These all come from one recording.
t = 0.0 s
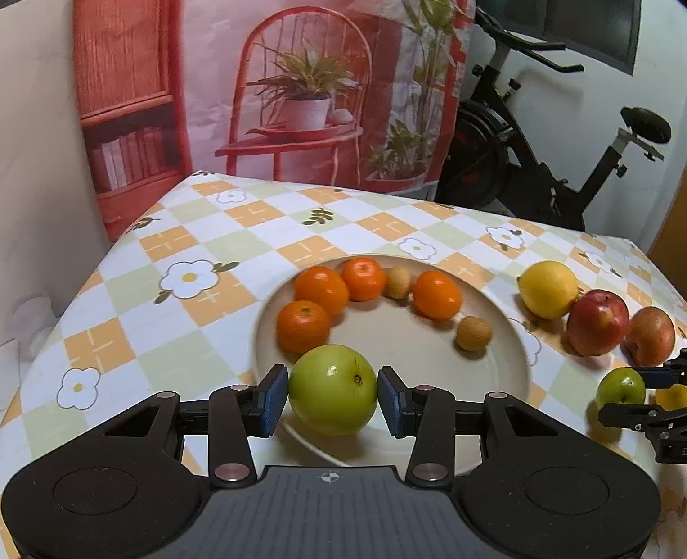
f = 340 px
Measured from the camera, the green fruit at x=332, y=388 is 13.7 cm away.
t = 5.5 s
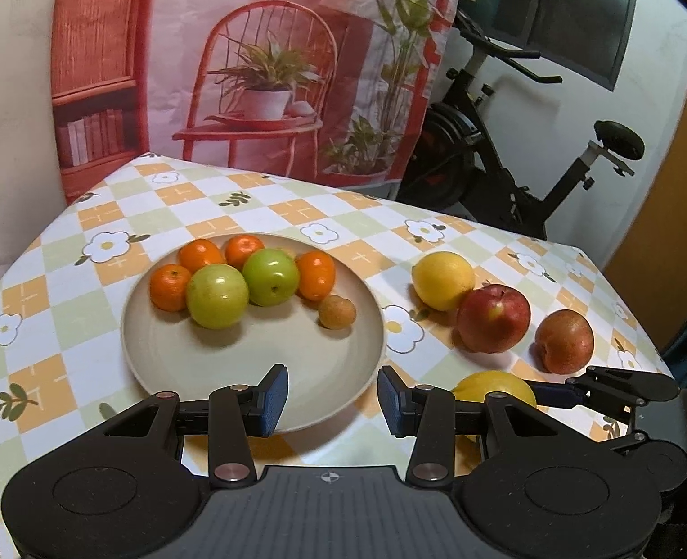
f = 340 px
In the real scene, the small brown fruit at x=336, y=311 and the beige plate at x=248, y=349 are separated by 7.2 cm, point to point.
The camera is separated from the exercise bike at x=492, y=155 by 116.6 cm.
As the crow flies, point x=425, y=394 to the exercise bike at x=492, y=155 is 130.8 cm.
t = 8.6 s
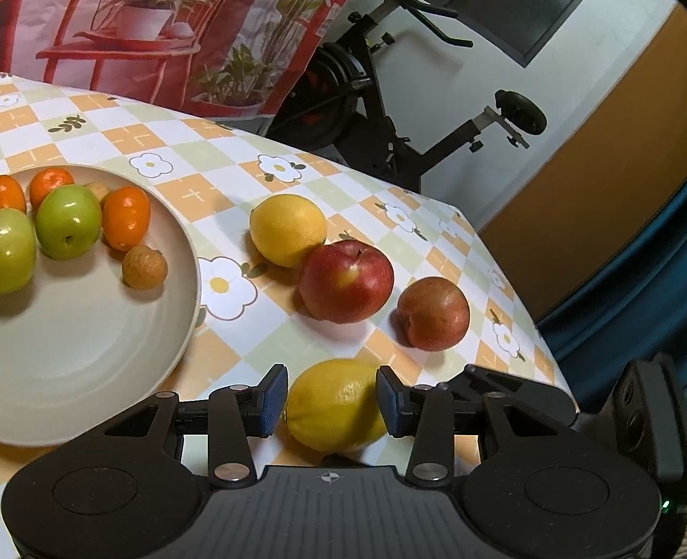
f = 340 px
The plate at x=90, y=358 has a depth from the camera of 13.7 cm.
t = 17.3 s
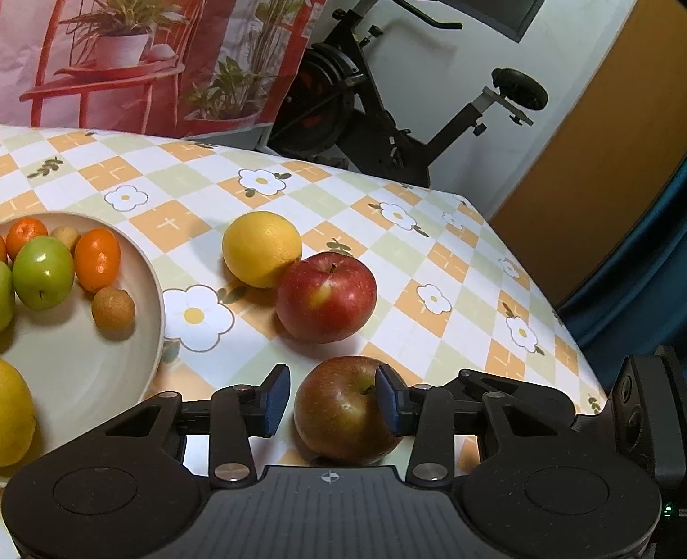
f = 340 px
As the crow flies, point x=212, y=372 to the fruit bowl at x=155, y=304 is 5.5 cm.
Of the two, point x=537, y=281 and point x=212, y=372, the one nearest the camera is point x=212, y=372.
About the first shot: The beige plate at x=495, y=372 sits 22.7 cm from the camera.
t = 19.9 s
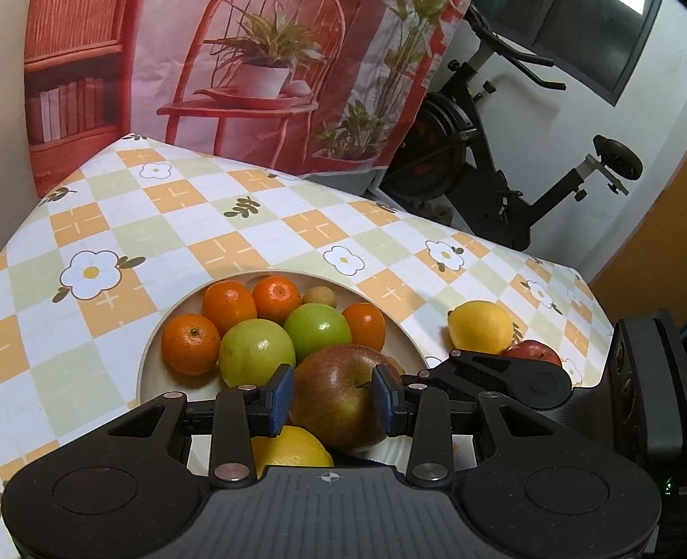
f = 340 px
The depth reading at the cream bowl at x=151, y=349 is 17.2 cm.
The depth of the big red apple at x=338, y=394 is 15.0 cm.
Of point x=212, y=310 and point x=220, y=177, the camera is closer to point x=212, y=310.
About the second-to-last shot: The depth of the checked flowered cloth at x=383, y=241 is 37.6 cm.
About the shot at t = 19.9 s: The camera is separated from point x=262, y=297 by 22.7 cm.
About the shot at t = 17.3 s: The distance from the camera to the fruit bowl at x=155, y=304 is 18.2 cm.
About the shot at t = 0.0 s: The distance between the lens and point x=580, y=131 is 108.8 cm.
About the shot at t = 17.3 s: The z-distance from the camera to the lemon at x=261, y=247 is 22.2 cm.
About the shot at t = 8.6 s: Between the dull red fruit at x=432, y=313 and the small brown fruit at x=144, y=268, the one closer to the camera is the small brown fruit.
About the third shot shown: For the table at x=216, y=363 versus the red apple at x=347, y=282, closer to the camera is the table.
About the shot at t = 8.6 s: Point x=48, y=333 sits 12.8 cm from the camera.
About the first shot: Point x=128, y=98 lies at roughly 46.2 cm from the camera.
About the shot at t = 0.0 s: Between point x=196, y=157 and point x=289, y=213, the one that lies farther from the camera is point x=196, y=157.
